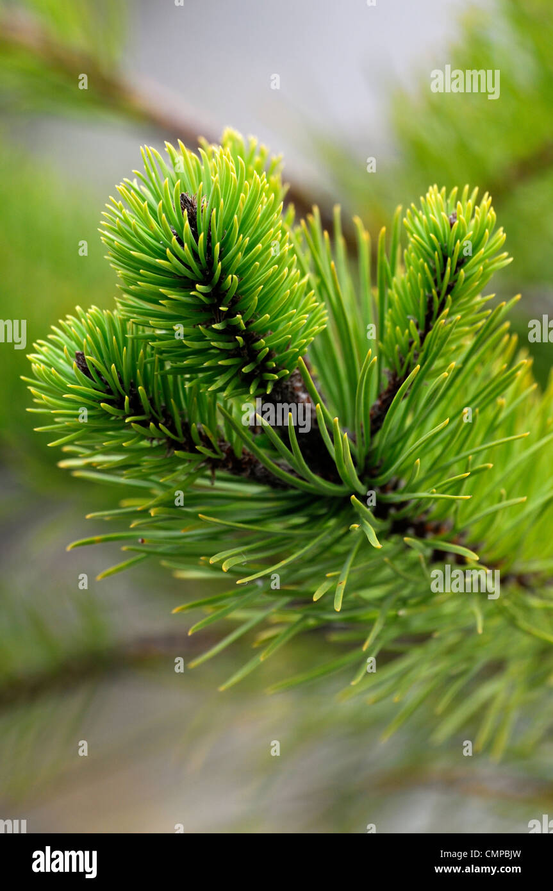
Would the conifer sprig located at <212, 266> go between two walls 2 centimetres apart? Yes or no? No.
